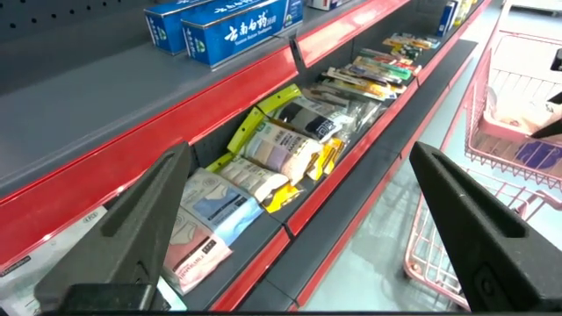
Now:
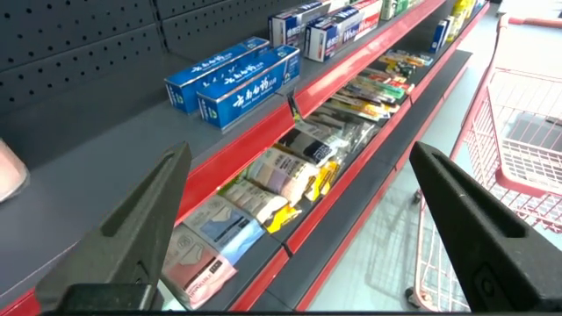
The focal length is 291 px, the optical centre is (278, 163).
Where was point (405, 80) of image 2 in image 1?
[411, 62]
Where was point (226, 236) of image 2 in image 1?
[220, 214]
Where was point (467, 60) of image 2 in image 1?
[472, 49]
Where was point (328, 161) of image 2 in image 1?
[332, 137]
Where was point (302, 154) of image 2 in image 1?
[304, 130]
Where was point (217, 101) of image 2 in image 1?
[204, 27]
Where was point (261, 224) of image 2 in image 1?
[259, 203]
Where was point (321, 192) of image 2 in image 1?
[325, 171]
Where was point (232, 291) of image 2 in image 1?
[227, 273]
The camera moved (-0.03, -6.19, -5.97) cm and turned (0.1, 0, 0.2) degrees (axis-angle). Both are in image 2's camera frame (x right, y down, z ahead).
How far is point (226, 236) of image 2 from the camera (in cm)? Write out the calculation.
Match in image 1: (220, 214)
Lens distortion: small
Without the rotation = (220, 214) rotated by (-0.1, 0, -0.2) degrees = (220, 215)
Disparity in y = 215 - 236 = -21 px
Pixels from centre = 215 - 163 = 52 px
Depth = (focal length * move down - pixels from centre * move ahead) / disparity = (291 * (-6.19) - 52 * (-5.97)) / (-21) = (-1801.29 - (-310.44)) / (-21) = -1490.85 / (-21) = 71.0 cm
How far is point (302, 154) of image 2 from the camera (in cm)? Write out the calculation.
Match in image 1: (304, 130)
Lens distortion: small
Without the rotation = (304, 130) rotated by (-0.1, 0, -0.2) degrees = (304, 130)
Disparity in y = 130 - 154 = -24 px
Pixels from centre = 130 - 163 = -33 px
Depth = (focal length * move down - pixels from centre * move ahead) / disparity = (291 * (-6.19) - (-33) * (-5.97)) / (-24) = (-1801.29 - 197.01) / (-24) = -1998.3 / (-24) = 83.3 cm
